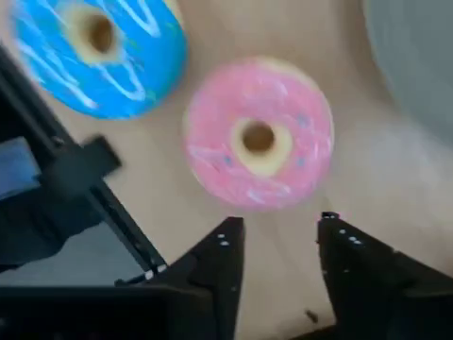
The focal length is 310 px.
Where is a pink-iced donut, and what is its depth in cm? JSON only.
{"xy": [260, 128], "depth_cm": 17.3}
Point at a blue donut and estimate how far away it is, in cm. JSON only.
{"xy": [110, 90], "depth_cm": 15.2}
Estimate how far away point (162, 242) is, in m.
0.220
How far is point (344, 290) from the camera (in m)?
0.082
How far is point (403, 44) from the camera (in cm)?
15.4
